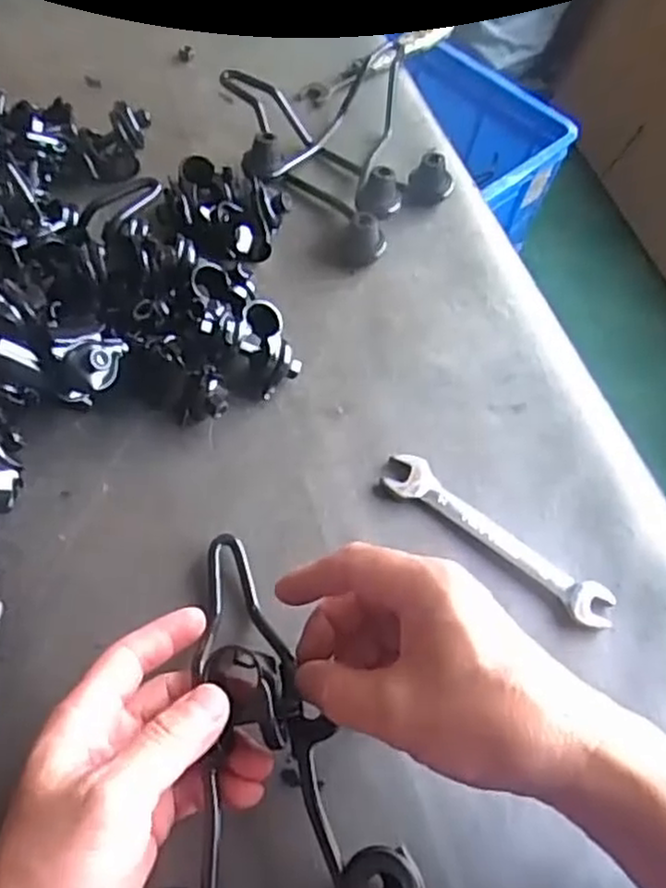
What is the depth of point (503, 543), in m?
0.415
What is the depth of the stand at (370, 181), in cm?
57.2
